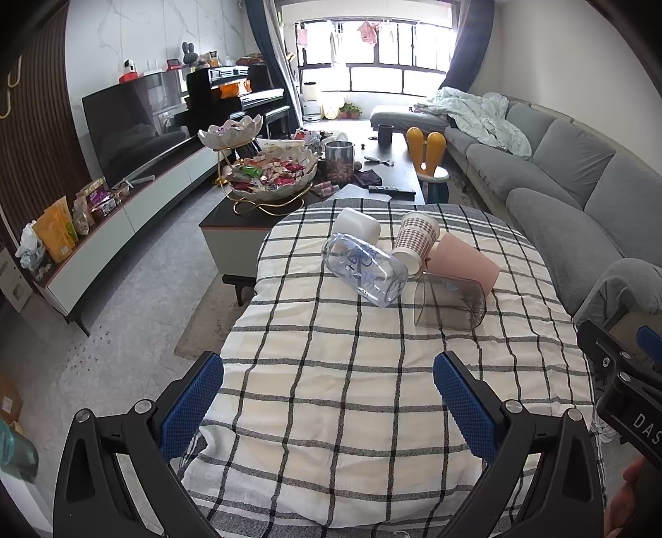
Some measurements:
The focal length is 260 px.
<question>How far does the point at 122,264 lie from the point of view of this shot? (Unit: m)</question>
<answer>1.283 meters from the camera.</answer>
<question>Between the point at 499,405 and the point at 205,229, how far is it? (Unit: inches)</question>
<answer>Somewhere around 32.3 inches.</answer>
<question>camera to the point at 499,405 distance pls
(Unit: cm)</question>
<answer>I'd say 6.3 centimeters.</answer>
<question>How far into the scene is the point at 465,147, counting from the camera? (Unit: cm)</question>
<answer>147.6 centimeters or so.</answer>
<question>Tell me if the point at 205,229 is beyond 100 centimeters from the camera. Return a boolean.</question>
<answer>false</answer>
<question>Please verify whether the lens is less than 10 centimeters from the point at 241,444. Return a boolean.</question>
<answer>false</answer>
